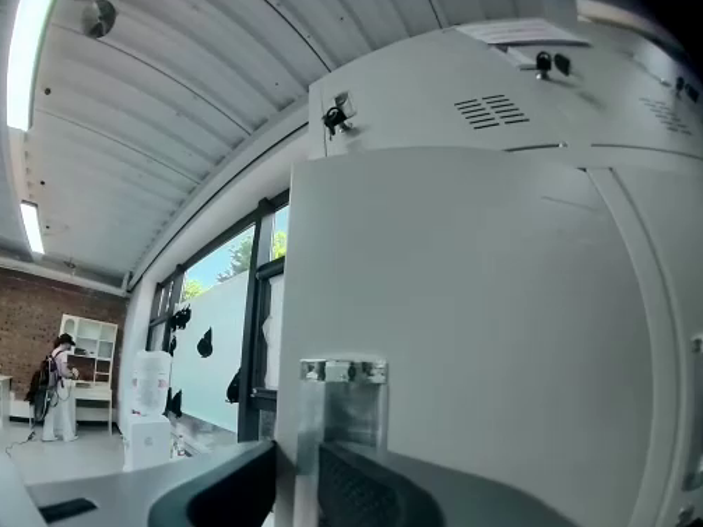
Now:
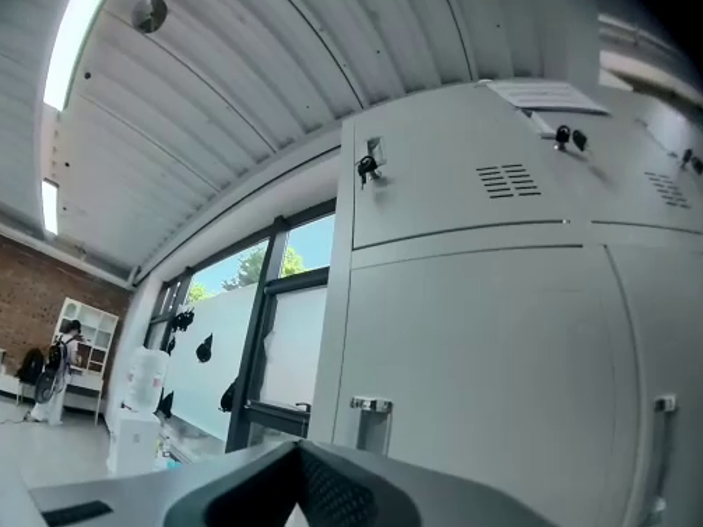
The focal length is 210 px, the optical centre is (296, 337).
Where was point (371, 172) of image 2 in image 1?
[340, 124]
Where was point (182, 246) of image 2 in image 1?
[170, 245]
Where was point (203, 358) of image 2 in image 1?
[205, 353]
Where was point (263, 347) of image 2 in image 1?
[262, 333]
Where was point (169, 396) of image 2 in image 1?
[177, 395]
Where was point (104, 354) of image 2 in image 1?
[108, 364]
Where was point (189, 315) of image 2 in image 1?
[186, 312]
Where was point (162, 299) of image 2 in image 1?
[158, 301]
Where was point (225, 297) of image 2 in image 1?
[219, 288]
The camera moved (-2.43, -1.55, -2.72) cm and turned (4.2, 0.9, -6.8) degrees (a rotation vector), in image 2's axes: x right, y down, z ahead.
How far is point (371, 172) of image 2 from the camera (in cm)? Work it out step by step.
In image 1: (340, 124)
Lens distortion: too large to triangulate
Depth ~ 25.5 cm
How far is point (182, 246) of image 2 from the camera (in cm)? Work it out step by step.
In image 1: (170, 245)
Lens distortion: too large to triangulate
Depth ~ 224.7 cm
